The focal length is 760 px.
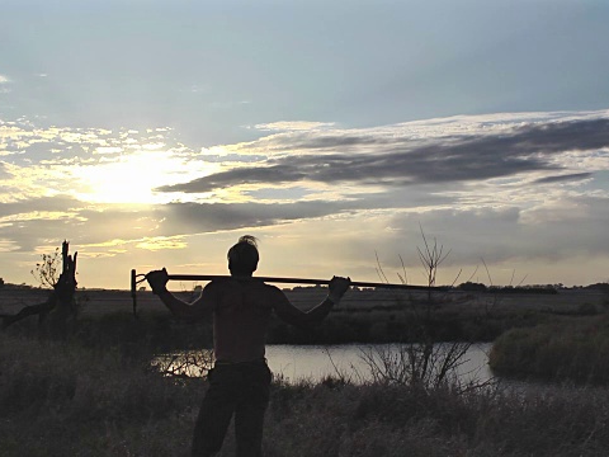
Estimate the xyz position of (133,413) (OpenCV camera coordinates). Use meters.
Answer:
(-2.33, 2.53, 10.43)

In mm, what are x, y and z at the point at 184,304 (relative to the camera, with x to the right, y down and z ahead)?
(-884, 558, 5620)

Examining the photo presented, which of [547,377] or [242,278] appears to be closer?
[242,278]

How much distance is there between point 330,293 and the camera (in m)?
6.11

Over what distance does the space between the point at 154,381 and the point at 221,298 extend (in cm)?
680

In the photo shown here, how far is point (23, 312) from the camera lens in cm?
2124

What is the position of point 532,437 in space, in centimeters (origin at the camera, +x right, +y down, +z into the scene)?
(259, 237, 848)

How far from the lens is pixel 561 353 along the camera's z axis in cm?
2793

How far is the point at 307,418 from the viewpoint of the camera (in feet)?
27.9

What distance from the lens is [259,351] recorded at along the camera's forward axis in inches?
221

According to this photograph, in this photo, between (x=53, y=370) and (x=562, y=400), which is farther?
(x=53, y=370)

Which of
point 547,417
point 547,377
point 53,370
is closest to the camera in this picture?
point 547,417

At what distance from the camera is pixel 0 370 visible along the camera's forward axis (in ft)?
39.7

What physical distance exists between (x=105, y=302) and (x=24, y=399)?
4711cm

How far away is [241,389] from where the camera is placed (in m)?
5.54

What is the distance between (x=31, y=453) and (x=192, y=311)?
11.9 ft

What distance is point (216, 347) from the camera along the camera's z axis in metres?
5.66

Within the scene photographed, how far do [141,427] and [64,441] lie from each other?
39.0 inches

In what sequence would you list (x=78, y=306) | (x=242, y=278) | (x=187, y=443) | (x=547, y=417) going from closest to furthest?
(x=242, y=278) → (x=187, y=443) → (x=547, y=417) → (x=78, y=306)

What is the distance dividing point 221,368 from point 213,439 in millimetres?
531

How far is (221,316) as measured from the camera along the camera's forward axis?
563 centimetres

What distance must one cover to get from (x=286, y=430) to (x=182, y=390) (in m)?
3.80

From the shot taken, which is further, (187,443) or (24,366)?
(24,366)
